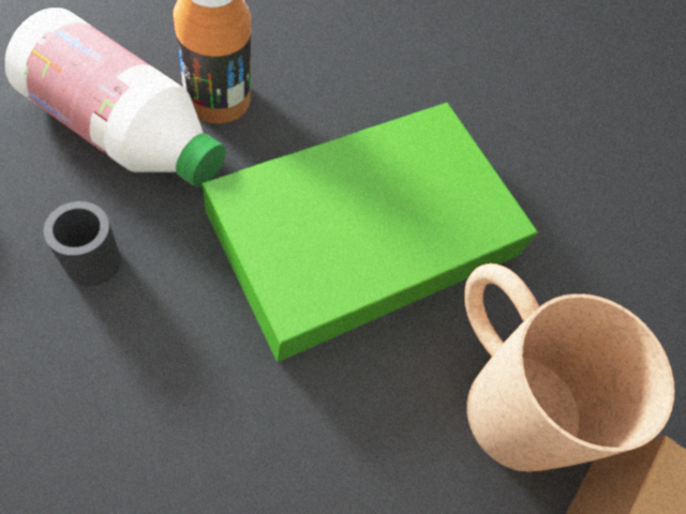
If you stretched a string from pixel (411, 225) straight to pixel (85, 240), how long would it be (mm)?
192
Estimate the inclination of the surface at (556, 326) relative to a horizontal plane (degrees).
88
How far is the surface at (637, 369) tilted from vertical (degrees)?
2
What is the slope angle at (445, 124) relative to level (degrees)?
0
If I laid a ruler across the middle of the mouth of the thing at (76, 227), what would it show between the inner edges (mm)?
24
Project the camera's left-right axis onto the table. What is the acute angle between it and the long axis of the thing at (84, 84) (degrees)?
35
